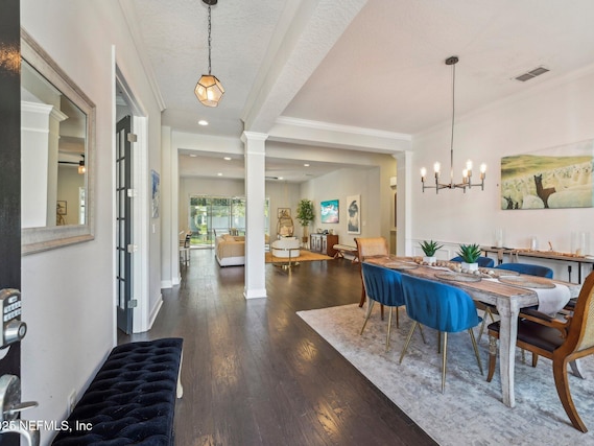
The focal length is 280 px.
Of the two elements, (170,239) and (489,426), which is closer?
(489,426)

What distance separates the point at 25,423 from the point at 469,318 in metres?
2.54

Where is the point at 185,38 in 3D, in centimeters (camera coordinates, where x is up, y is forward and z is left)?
(183, 282, 110)

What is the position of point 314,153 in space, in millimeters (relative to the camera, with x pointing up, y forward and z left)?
(1701, 6747, -453)

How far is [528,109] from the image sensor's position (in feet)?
12.2

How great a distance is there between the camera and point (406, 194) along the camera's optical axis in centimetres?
580

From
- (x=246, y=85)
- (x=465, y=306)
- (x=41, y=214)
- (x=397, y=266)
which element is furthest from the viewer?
(x=246, y=85)

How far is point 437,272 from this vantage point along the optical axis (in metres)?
2.84

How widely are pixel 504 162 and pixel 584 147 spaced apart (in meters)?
0.92

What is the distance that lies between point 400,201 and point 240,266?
15.1 feet

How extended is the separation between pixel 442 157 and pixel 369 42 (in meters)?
3.12

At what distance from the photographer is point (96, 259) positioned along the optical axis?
1.83 m

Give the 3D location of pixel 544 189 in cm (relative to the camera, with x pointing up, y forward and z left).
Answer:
(45, 355, -332)

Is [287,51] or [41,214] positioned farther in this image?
[287,51]

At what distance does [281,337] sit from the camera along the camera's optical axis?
317 centimetres

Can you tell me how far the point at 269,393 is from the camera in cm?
218

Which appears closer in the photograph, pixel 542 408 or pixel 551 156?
pixel 542 408

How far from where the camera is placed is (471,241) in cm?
454

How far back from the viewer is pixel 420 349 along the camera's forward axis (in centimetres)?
282

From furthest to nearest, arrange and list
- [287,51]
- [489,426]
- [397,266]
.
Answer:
[397,266] → [287,51] → [489,426]

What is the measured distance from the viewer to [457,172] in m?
4.80

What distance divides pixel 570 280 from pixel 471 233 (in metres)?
1.41

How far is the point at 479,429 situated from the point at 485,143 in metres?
4.13
